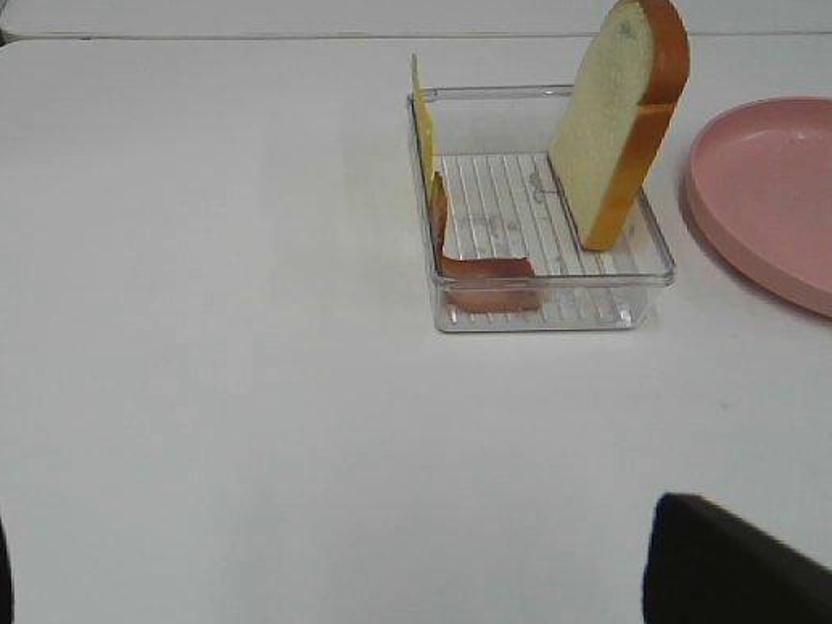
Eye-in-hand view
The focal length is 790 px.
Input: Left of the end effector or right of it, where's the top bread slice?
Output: right
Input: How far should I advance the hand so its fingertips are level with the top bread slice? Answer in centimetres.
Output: 37.3
